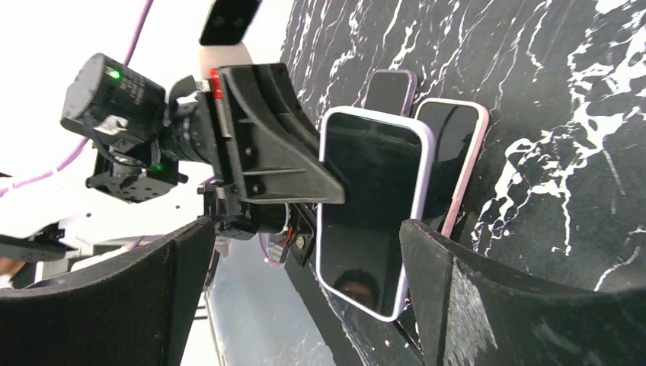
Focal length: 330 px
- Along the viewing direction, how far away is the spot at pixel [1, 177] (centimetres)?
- 39.7 cm
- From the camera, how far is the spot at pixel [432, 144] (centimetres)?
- 18.9 cm
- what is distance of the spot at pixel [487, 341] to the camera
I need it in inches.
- 2.9 in
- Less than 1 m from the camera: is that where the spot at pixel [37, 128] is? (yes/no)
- yes
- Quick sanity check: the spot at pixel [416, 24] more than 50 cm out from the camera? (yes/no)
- no
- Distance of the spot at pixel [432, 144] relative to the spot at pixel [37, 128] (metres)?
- 0.740 m
